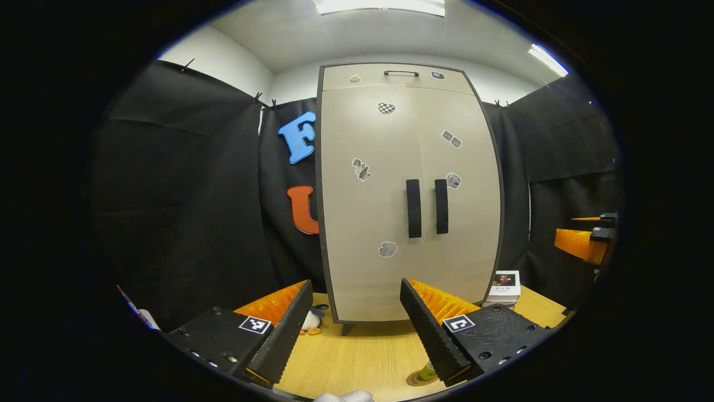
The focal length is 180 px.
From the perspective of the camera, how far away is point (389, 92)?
1.005ft

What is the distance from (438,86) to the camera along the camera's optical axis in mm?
297

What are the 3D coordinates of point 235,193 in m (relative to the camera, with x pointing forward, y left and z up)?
(0.740, 0.599, 0.056)

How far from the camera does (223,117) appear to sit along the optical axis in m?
0.60

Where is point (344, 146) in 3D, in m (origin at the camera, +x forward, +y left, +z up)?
(0.311, 0.022, 0.119)

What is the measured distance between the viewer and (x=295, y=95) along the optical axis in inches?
44.29

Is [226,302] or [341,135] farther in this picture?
[226,302]

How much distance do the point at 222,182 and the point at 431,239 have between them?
0.87 metres

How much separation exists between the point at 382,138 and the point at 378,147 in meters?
0.02

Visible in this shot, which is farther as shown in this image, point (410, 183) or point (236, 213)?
point (236, 213)

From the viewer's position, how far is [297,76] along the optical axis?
45.46 inches

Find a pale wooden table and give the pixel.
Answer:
[357,357]

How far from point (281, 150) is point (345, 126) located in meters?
0.77

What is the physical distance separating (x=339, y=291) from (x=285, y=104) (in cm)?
117.7

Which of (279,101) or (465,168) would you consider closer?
(465,168)

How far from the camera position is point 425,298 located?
104 millimetres

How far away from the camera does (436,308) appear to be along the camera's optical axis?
8.6cm

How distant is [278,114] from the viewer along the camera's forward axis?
92.4 cm
